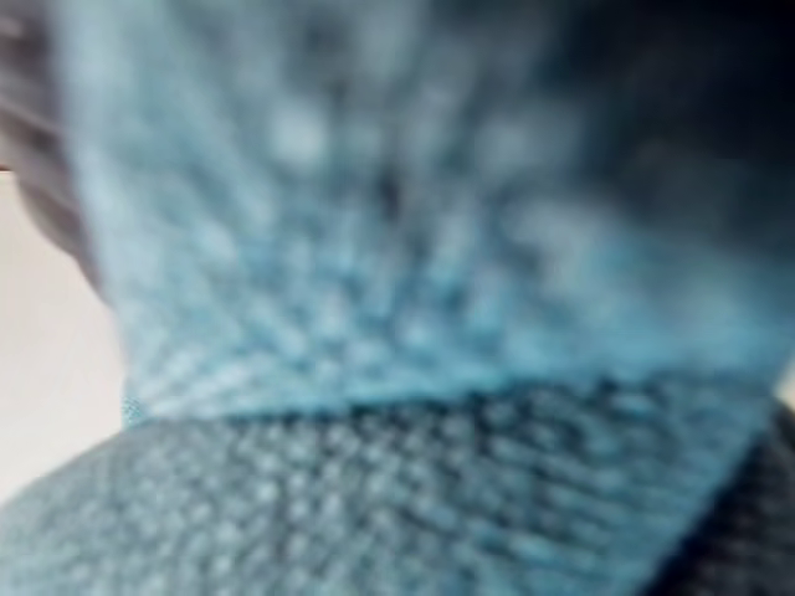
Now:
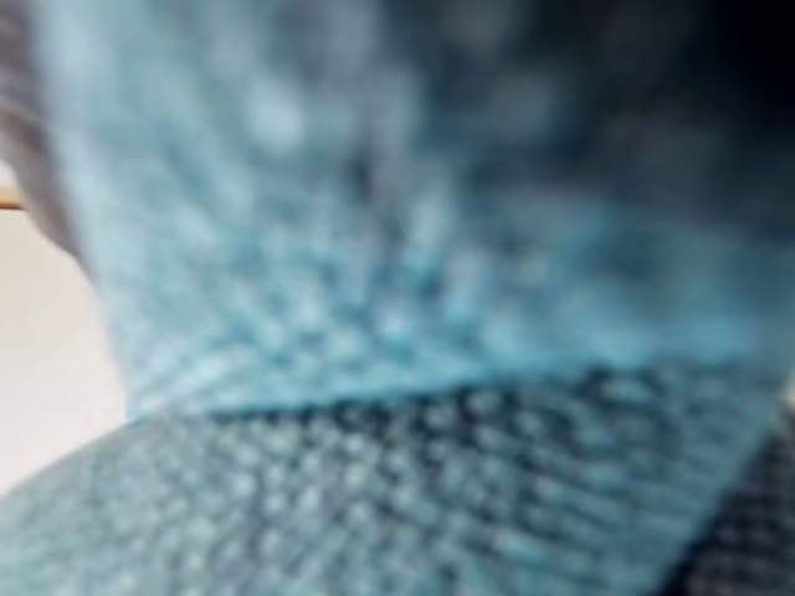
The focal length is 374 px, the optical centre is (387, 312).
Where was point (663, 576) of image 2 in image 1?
on the gripper
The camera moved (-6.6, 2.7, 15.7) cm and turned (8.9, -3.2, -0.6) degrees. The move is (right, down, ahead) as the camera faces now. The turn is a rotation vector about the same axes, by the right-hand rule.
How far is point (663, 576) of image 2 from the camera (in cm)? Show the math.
Match in image 1: it moves with the camera, so can't triangulate
Depth: about 4.7 cm
